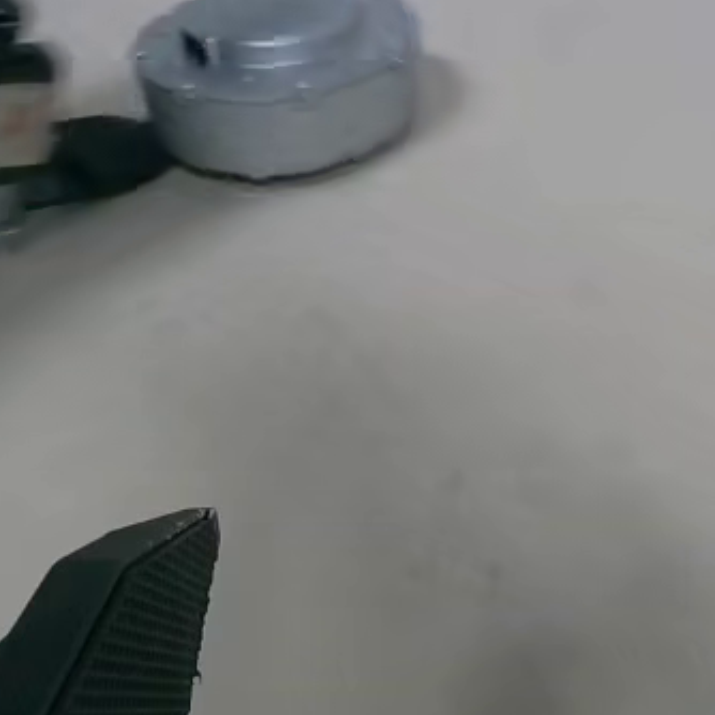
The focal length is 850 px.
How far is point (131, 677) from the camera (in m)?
0.07
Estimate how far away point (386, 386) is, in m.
0.21
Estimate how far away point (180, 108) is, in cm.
25.7
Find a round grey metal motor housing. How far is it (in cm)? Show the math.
Location: (275, 78)
Opposite edges: (146, 97), (419, 55)
Size in the image = sqrt((419 - 146)^2 + (97 - 55)^2) = 276 px
True size ≈ 8.6 cm
Distance from the camera = focal length * true size / size in the image = 850 * 8.6 / 276 = 26.5 cm
